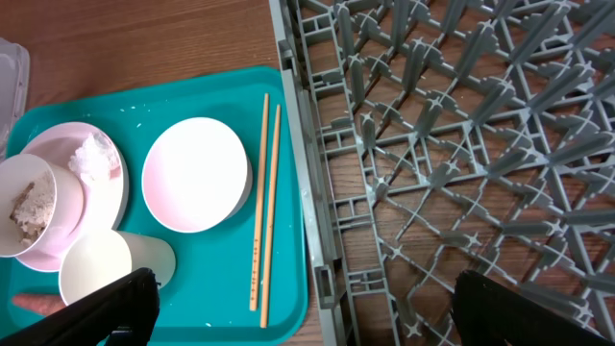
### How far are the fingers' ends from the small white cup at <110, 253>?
The Euclidean distance from the gripper fingertips to the small white cup at <110, 253> is 26.4 cm.

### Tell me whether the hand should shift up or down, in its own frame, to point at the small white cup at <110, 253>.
To aim directly at the small white cup at <110, 253>, the end effector must shift, in its own frame, down.

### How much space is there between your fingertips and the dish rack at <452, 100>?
From the fingertips, the distance to the dish rack at <452, 100> comes to 26.4 cm.

